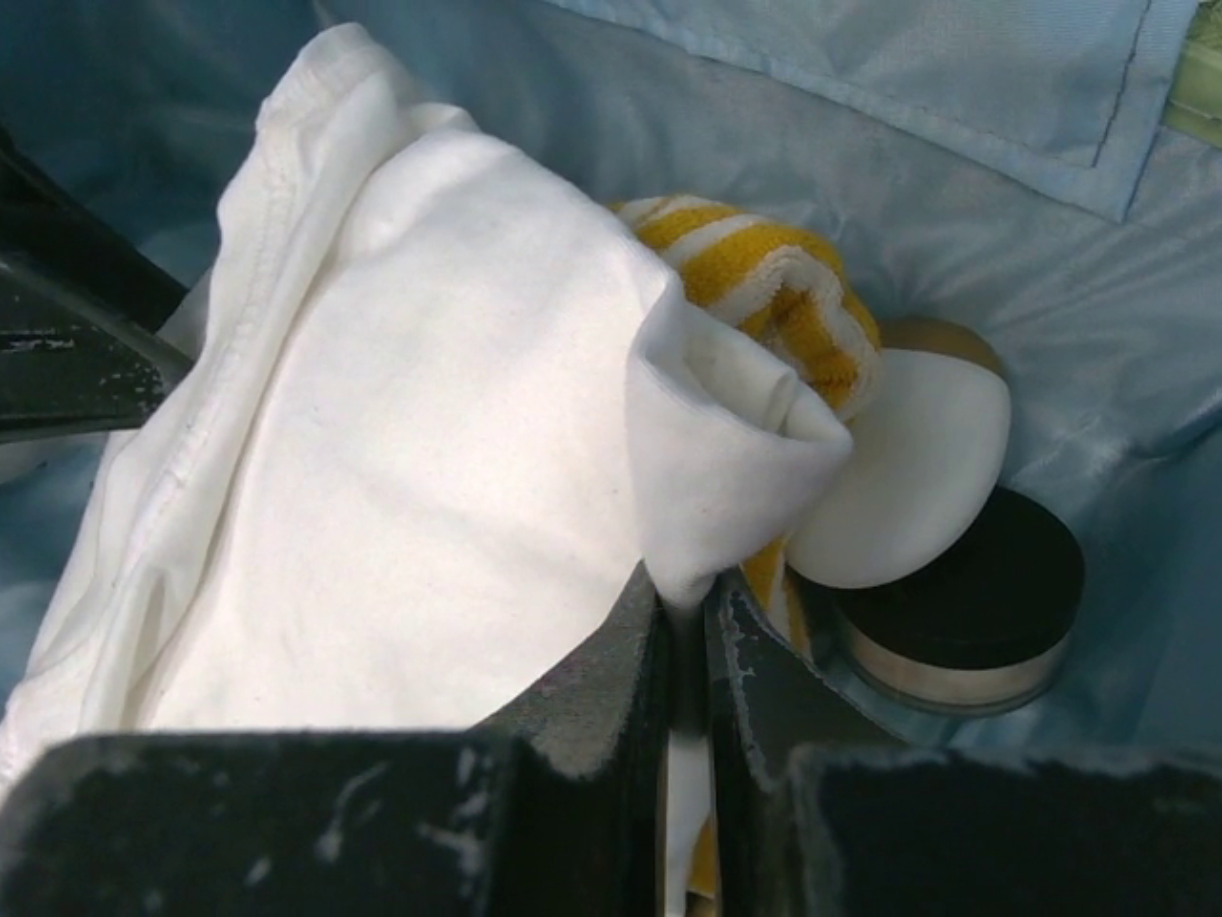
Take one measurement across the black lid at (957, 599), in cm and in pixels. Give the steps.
True span: about 5.8 cm
Edge pixels: (870, 639), (1077, 545)
Span in the image = sqrt((1077 - 870)^2 + (639 - 545)^2) = 227 px
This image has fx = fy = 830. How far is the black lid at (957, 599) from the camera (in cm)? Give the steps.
Distance from the camera = focal length * true span / span in the image = 830 * 5.8 / 227 = 21.2 cm
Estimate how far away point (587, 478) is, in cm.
15.0
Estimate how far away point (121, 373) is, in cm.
20.6
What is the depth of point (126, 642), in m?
0.190
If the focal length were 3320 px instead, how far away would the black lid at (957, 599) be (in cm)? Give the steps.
Distance from the camera = focal length * true span / span in the image = 3320 * 5.8 / 227 = 84.8 cm
